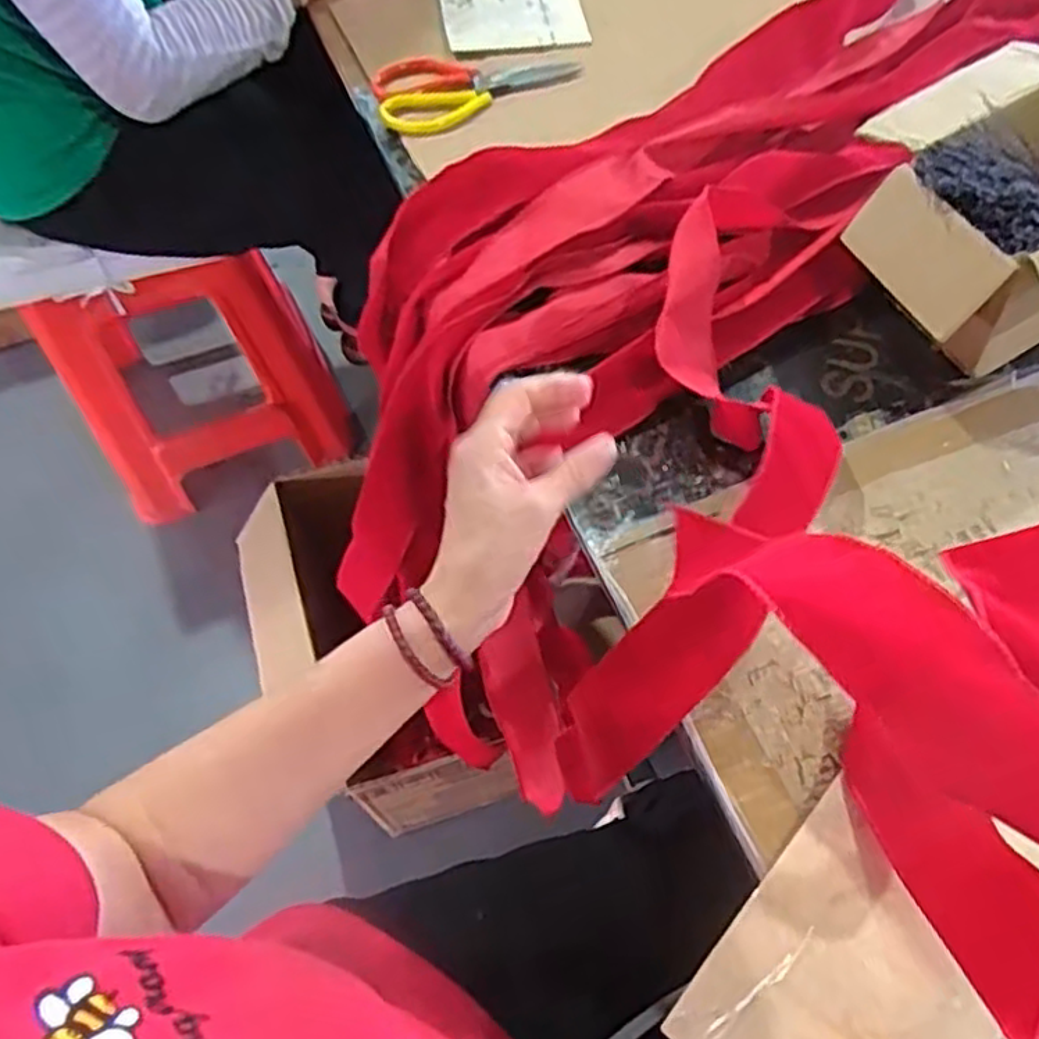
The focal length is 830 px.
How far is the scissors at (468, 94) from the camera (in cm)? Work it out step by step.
Edge pixels: (371, 79), (576, 79)
Real size parallel to the image plane ≈ 19.7 cm
Apparent size = 576 − 371 = 205 px
Distance from the camera = focal length × real size / apparent size = 830 × 19.7 / 205 = 79.8 cm
